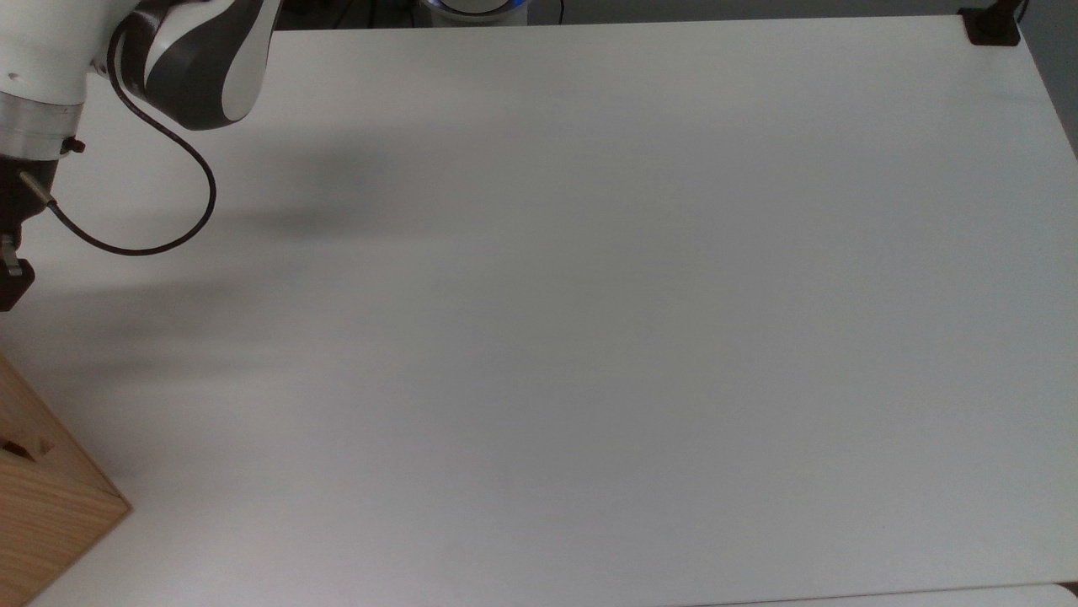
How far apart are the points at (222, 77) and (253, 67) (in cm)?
3.2
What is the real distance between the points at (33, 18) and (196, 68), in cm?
10.7
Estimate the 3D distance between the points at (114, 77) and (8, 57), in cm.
9.6
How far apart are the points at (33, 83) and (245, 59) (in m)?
0.15
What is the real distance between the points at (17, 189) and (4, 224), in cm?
3.1
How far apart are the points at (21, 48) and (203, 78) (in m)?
0.12
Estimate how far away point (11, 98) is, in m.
0.53
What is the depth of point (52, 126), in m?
0.56
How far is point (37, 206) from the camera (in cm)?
59.5
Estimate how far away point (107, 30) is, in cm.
58.5
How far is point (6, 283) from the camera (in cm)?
58.1
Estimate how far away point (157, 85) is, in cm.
59.6
